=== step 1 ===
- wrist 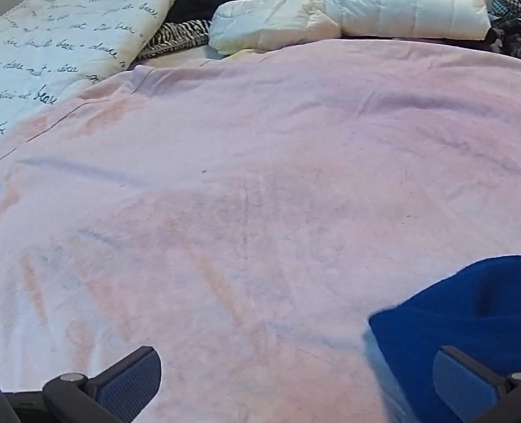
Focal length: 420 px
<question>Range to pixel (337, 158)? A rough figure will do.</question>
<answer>338 mm</answer>
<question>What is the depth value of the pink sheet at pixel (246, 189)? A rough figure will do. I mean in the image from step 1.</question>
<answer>290 mm</answer>
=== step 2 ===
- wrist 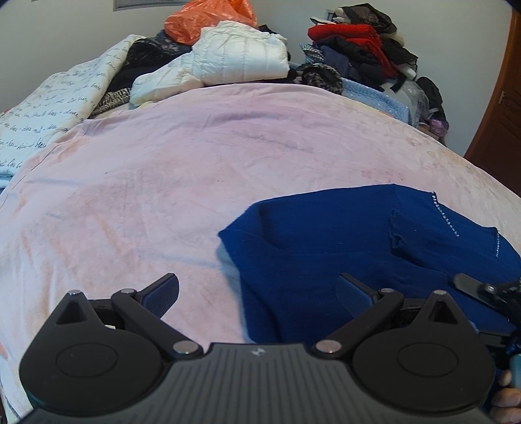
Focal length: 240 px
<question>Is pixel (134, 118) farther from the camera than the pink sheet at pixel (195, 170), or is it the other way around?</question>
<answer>Pixel (134, 118)</answer>
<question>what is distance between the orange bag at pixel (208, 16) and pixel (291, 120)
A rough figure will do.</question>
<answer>637 mm</answer>
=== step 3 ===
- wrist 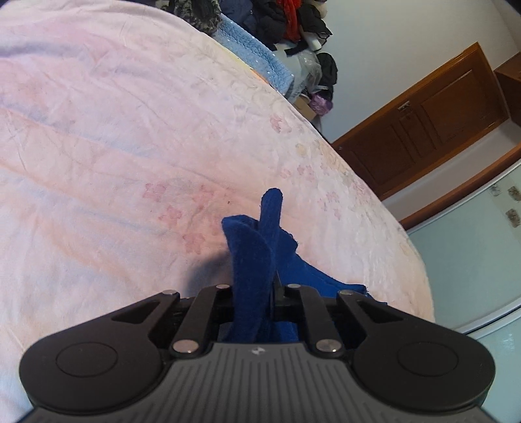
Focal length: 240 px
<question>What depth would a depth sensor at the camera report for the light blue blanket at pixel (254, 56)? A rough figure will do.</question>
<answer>624 mm</answer>
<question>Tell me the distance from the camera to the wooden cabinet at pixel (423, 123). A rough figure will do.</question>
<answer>1868 mm</answer>
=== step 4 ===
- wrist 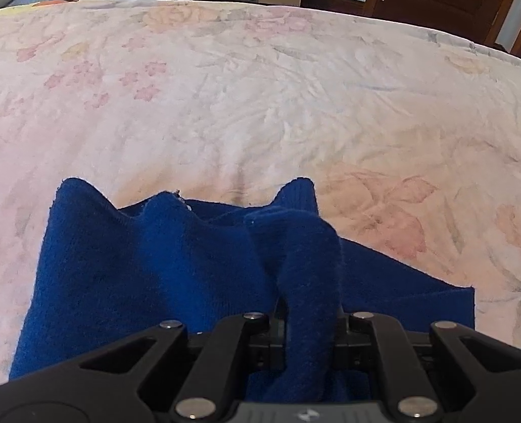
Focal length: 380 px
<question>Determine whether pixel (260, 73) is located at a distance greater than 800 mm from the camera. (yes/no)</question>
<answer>No</answer>
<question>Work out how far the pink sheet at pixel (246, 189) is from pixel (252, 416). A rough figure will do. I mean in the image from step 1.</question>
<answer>155 mm</answer>
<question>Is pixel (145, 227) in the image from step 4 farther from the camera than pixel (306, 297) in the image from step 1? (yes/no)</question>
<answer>No</answer>
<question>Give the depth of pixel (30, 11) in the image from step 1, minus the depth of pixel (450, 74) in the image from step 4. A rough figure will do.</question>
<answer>342 mm</answer>
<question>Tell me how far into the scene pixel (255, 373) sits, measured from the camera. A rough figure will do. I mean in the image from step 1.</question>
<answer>202 mm</answer>
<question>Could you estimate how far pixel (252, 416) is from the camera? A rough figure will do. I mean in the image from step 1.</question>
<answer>184 mm</answer>
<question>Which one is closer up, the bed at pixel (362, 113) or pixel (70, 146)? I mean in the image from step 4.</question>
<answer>Pixel (70, 146)</answer>
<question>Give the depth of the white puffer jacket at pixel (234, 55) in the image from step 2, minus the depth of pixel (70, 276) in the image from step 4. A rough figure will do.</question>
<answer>423 mm</answer>
